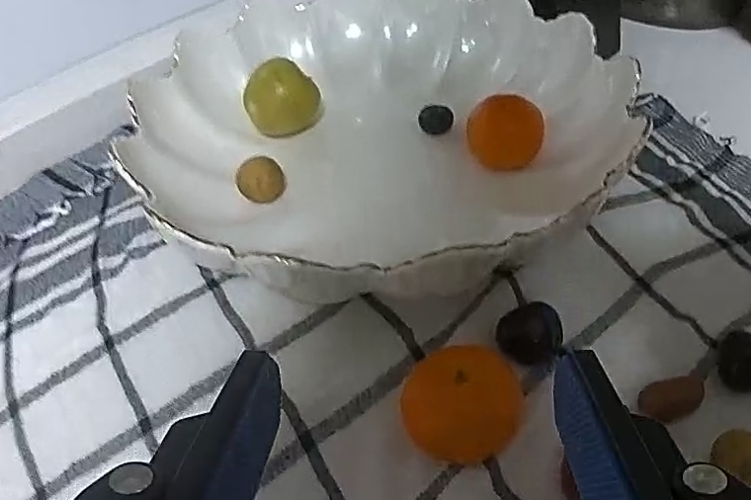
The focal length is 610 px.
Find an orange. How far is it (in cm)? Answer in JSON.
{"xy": [459, 393], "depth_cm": 21.3}
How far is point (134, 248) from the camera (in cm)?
32.0
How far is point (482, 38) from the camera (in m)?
0.405
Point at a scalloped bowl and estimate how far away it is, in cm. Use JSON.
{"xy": [387, 207], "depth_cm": 33.2}
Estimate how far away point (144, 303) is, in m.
0.291
